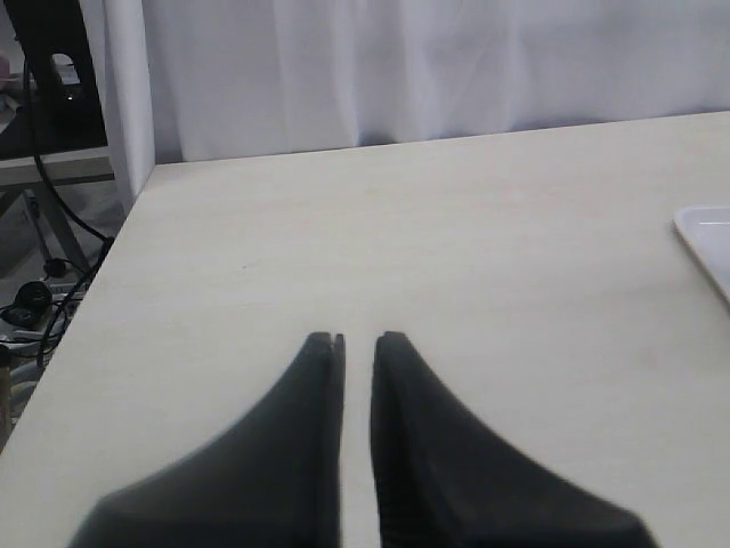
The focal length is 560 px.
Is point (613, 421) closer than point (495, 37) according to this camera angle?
Yes

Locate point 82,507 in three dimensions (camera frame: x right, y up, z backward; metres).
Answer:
(-0.148, -0.137, -0.300)

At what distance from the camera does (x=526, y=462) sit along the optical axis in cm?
7.0

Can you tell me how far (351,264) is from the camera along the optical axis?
471 mm

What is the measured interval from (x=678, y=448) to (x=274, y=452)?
1.020ft

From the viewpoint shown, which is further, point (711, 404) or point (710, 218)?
point (710, 218)

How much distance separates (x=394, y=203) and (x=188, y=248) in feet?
0.65

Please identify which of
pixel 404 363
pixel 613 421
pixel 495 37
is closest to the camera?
pixel 404 363

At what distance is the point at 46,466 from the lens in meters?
0.32

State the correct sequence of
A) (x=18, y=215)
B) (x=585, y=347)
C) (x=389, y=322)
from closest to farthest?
1. (x=585, y=347)
2. (x=389, y=322)
3. (x=18, y=215)

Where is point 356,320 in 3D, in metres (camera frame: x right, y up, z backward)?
(-0.004, -0.052, -0.411)

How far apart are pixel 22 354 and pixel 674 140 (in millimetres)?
1170

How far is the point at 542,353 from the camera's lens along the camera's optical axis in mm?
372

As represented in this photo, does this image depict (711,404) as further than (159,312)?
No

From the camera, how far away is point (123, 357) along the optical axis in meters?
0.39

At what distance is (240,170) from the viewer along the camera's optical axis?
0.64 meters

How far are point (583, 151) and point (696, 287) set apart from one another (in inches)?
9.72

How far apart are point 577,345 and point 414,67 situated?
374mm

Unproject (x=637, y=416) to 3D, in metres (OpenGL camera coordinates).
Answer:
(0.158, -0.096, -0.327)

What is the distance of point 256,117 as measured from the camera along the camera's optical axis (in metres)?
0.63

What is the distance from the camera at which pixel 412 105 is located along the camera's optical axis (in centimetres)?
64.9

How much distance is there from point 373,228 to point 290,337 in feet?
0.51

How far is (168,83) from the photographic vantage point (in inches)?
23.81
